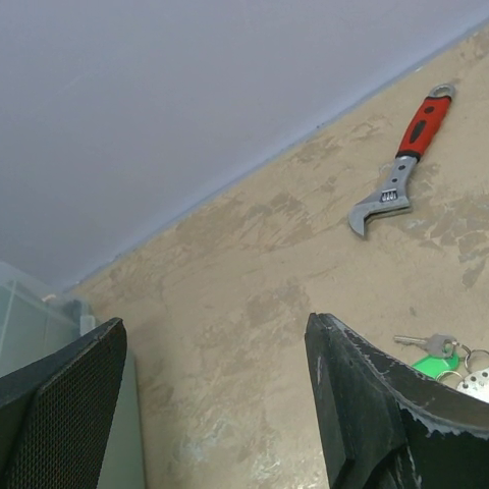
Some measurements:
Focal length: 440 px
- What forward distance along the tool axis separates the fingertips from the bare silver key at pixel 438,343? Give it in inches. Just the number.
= 4.4
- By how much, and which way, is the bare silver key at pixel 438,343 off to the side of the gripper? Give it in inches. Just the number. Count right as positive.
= +7.0
